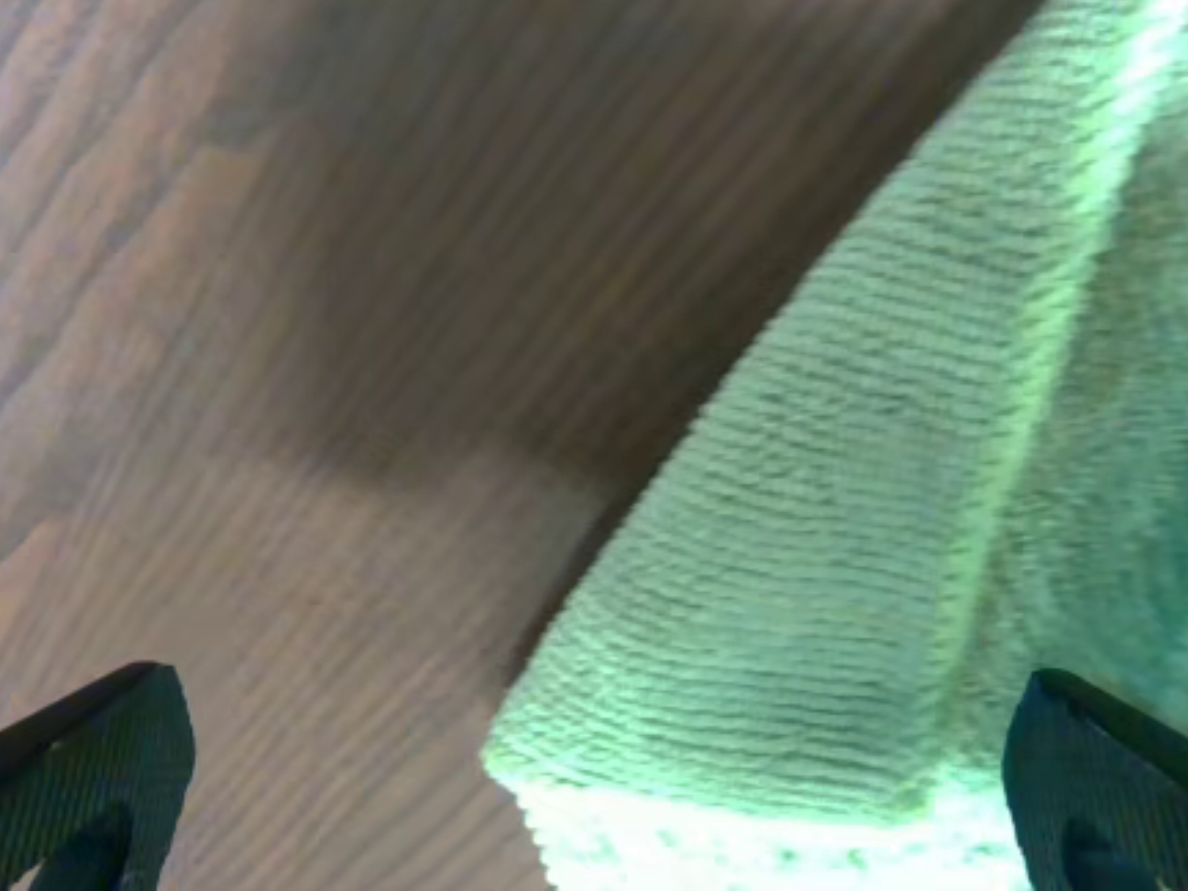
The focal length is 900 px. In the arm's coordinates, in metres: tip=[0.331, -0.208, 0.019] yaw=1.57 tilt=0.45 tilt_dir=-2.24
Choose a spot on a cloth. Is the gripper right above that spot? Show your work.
Cloth: at (1068, 449)
Spot straight below the gripper: (630, 644)
Gap right in the picture ≈ 0.047 m
Gap up in the picture ≈ 0.028 m
Picture right, in the arm's axes = (cos(yaw), sin(yaw)) = (cos(1.57), sin(1.57)) = (0.001, 1.000)
Picture up, in the arm's axes = (-sin(yaw), cos(yaw)) = (-1.000, 0.001)
Move = gap right · picture right + gap up · picture up = 0.047 · (0.001, 1.000) + 0.028 · (-1.000, 0.001) = (-0.028, 0.047) m
New position = tip + move = (0.331, -0.208) + (-0.028, 0.047) = (0.303, -0.161) m
Length of the move = √((-0.028)² + 0.047²) = 0.055 m
Lined up (within 0.02 m)? 0.055 ≥ 0.02, so no
